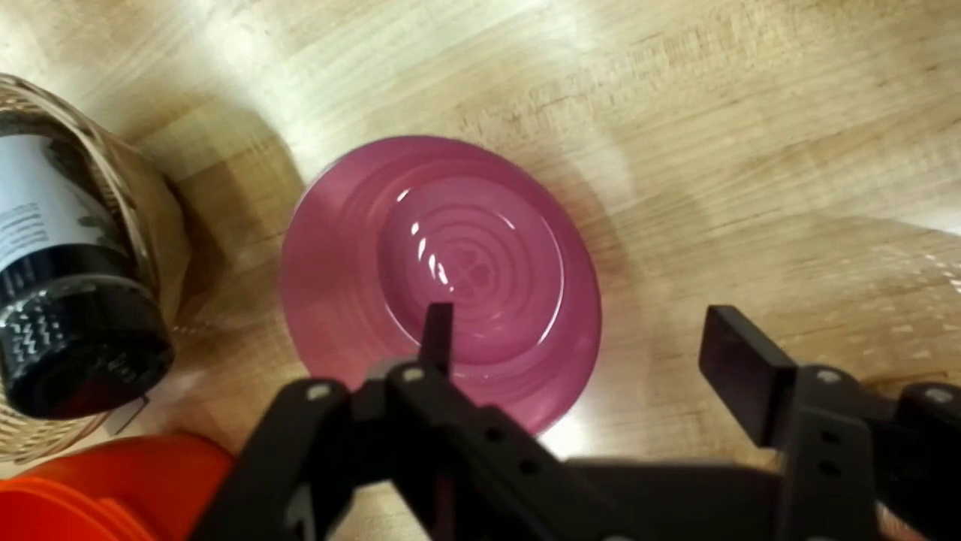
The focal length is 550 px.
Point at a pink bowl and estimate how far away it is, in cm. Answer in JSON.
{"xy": [429, 226], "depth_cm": 21.7}
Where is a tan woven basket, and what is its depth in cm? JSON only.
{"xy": [141, 204], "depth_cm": 22.2}
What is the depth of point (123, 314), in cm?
19.1
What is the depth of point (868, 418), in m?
0.108
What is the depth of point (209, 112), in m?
0.261
